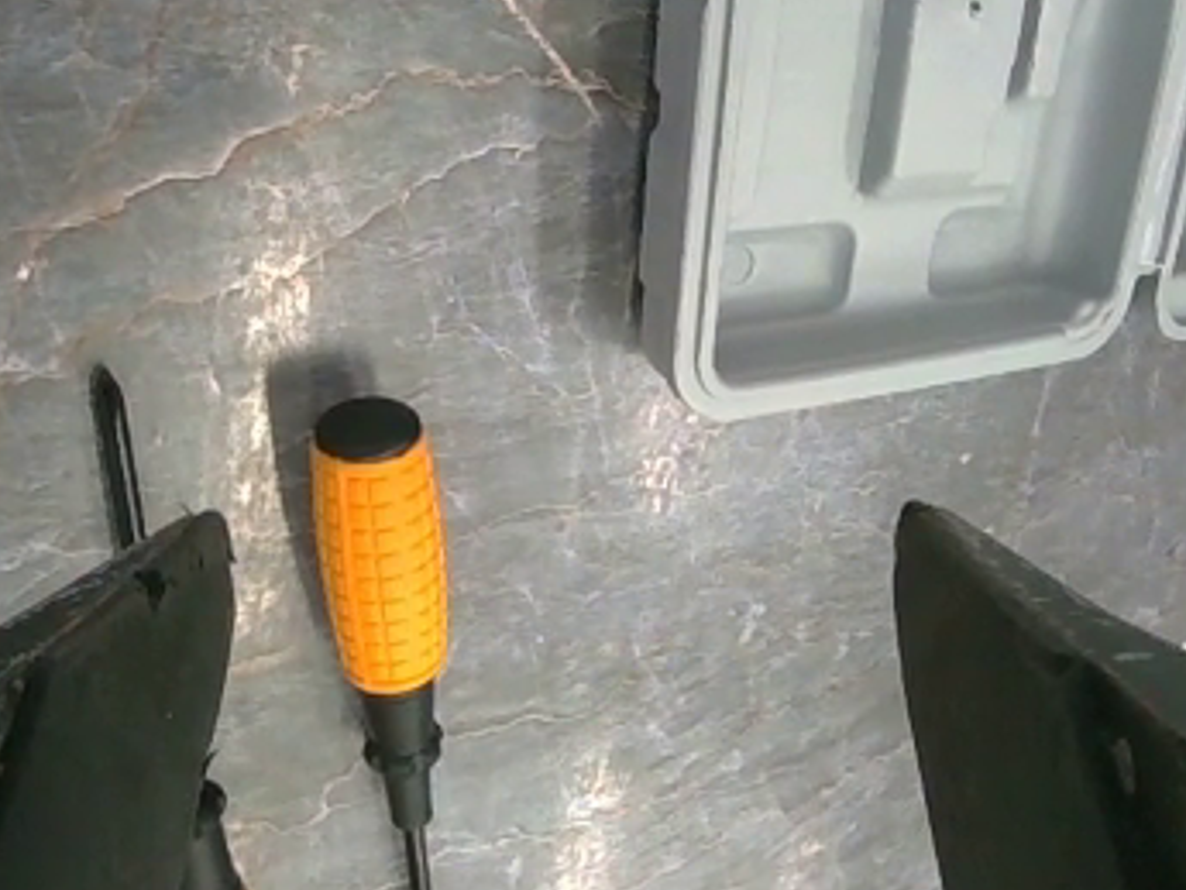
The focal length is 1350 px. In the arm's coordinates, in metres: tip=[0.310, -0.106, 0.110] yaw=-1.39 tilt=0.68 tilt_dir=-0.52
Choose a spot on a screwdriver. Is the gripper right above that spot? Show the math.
Screwdriver: pixel (376, 513)
Where the gripper would land: (292, 303)
Error right in the image ≈ 0.005 m
Error up in the image ≈ -0.031 m
Image right, in the arm's axes = (cos(yaw), sin(yaw)) = (cos(-1.39), sin(-1.39)) = (0.180, -0.984)
Image up, in the arm's axes = (-sin(yaw), cos(yaw)) = (0.984, 0.180)
Move = error right × image right + error up × image up = 0.005 × (0.180, -0.984) + (-0.031) × (0.984, 0.180) = (-0.030, -0.010) m
Goal = tip + move = (0.310, -0.106) + (-0.030, -0.010) = (0.280, -0.116) m
Distance to move = √((-0.030)² + (-0.010)²) = 0.032 m
Lined up (within 0.02 m)? 0.032 ≥ 0.02, so no
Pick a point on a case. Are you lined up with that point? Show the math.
Case: pixel (1057, 15)
Where the gripper would land: (292, 303)
Error right in the image ≈ 0.153 m
Error up in the image ≈ 0.042 m
Image right, in the arm's axes = (cos(yaw), sin(yaw)) = (cos(-1.39), sin(-1.39)) = (0.180, -0.984)
Image up, in the arm's axes = (-sin(yaw), cos(yaw)) = (0.984, 0.180)
Move = error right × image right + error up × image up = 0.153 × (0.180, -0.984) + 0.042 × (0.984, 0.180) = (0.069, -0.143) m
Goal = tip + move = (0.310, -0.106) + (0.069, -0.143) = (0.379, -0.249) m
Distance to move = √(0.069² + (-0.143)²) = 0.159 m
Lined up (within 0.02 m)? 0.159 ≥ 0.02, so no
